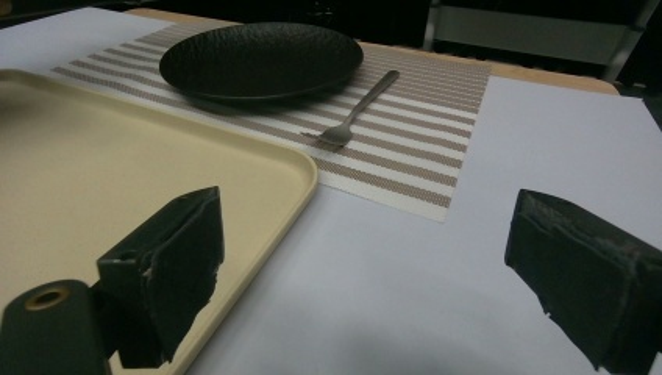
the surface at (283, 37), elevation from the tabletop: 17 millimeters
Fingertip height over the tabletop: 76 millimeters
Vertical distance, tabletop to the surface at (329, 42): 19 millimeters
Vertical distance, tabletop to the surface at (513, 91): 0 millimeters
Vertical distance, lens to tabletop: 155 millimeters
